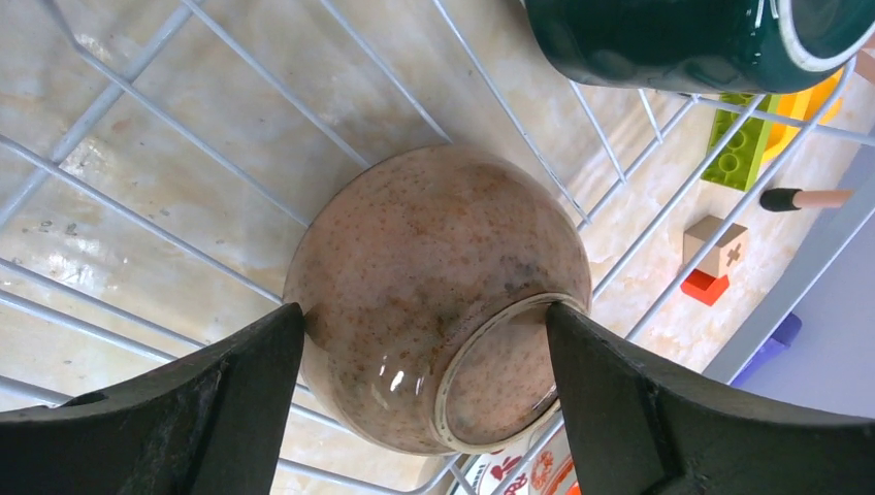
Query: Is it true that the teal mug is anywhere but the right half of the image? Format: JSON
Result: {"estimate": "no"}
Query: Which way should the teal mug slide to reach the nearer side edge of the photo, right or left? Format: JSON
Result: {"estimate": "right"}
